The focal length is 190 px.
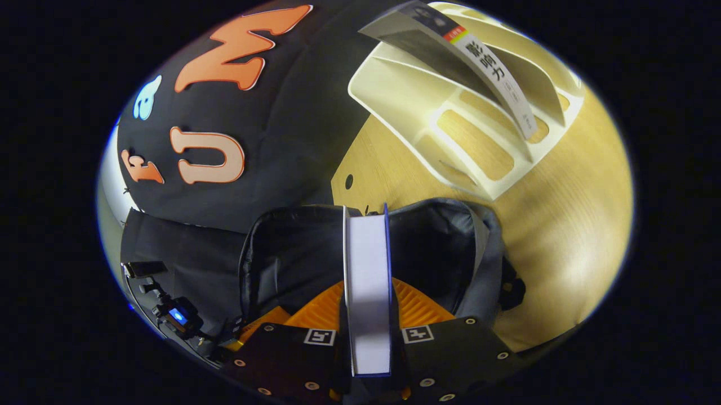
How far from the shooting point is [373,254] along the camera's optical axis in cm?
12.0

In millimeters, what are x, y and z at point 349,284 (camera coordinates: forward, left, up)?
(112, 8, -60)

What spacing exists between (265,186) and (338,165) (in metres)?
0.322

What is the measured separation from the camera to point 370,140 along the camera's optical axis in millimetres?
518

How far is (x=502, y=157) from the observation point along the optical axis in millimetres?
189

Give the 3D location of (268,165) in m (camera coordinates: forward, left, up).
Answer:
(0.572, 0.335, 0.174)

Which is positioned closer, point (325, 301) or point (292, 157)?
point (325, 301)

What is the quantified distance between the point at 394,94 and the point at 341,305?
0.330 metres

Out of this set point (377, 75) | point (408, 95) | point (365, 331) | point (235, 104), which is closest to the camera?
point (365, 331)

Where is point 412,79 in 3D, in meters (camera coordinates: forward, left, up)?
(0.221, -0.085, 0.246)

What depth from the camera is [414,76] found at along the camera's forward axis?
8.48 inches

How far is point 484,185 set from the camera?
0.215m

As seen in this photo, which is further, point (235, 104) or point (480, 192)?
point (235, 104)

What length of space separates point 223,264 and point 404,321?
0.780 meters

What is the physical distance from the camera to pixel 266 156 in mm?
535

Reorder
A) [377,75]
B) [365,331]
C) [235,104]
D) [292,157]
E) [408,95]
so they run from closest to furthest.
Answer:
[365,331]
[377,75]
[408,95]
[235,104]
[292,157]

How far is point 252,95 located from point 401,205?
511mm

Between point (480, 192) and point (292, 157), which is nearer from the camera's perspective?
point (480, 192)

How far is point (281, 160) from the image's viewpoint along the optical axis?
0.575m

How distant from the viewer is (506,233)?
0.177 meters

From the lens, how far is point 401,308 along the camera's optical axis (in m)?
0.092

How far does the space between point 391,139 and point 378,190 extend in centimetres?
15.8

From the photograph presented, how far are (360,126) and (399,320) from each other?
0.629m
